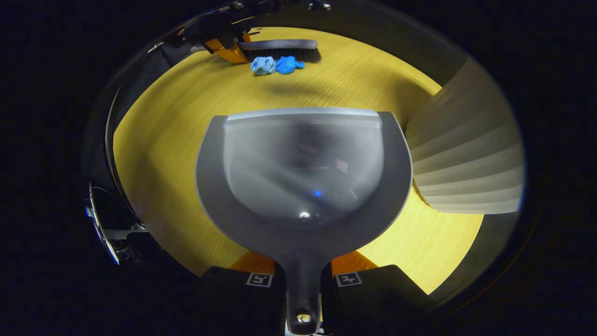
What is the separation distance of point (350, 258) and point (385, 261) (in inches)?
5.11

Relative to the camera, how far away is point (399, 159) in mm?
127

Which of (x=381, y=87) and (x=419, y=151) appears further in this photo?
(x=381, y=87)

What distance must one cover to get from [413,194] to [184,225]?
13.36 inches

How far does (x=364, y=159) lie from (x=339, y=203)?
63mm

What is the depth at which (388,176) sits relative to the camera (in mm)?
136

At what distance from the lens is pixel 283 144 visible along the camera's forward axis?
0.166 m

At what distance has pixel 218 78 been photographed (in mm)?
211

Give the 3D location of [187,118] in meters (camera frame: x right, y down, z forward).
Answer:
(-0.200, -0.108, 0.195)

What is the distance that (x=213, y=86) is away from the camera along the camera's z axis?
0.680 feet

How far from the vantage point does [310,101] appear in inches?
7.55

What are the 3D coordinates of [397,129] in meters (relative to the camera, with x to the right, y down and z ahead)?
(0.109, -0.053, 0.135)

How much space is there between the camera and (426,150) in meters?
0.122

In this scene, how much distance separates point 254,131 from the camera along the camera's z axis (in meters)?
0.164

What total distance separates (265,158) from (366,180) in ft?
0.387

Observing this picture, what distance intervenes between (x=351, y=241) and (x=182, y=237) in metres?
0.239

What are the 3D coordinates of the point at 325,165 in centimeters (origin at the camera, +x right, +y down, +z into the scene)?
(2.9, -0.8, 16.4)

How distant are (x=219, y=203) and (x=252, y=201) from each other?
0.128 ft

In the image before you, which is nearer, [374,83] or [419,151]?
[419,151]

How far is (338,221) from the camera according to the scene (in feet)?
0.467

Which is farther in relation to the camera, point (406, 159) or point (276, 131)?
point (276, 131)
